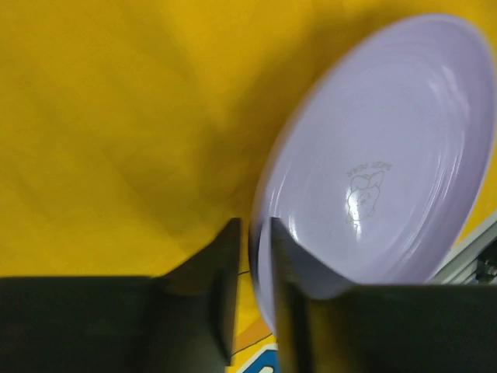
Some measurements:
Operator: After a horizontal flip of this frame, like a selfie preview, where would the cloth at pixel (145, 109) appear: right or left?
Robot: Right.
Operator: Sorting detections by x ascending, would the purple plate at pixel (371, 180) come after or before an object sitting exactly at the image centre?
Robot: After.
